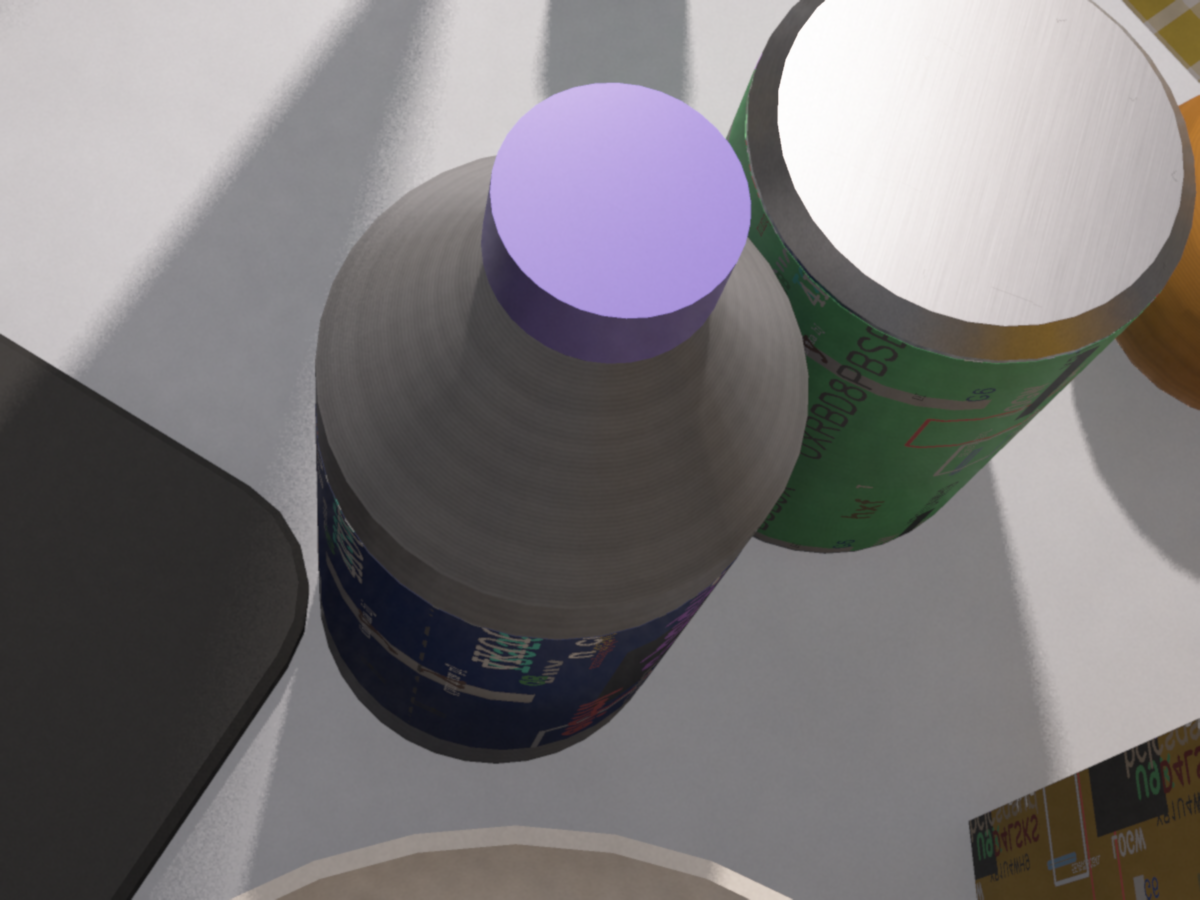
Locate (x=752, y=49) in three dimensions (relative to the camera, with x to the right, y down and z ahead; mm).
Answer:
(35, -92, 410)

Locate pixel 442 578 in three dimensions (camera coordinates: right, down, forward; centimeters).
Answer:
(-2.1, 1.7, 23.9)

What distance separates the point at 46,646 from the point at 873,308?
0.17 metres

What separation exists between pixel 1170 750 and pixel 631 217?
12.8 cm

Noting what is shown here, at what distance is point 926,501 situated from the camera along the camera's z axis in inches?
13.46

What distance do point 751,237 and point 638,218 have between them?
0.08 meters

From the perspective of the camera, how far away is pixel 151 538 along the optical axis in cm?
34.1

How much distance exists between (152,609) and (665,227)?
0.17 m

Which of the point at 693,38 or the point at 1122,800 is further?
the point at 693,38

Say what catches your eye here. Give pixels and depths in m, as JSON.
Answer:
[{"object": "bottle", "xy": [547, 423], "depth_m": 0.220}]

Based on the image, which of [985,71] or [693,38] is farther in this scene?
[693,38]

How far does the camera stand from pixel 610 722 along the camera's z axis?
352 millimetres

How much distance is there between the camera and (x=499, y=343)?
218mm

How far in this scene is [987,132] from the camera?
28.0cm

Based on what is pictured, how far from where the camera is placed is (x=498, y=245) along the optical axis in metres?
0.20

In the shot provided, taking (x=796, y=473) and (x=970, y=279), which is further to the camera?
(x=796, y=473)

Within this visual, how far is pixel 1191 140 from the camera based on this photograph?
0.35 metres

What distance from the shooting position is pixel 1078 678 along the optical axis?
369 mm
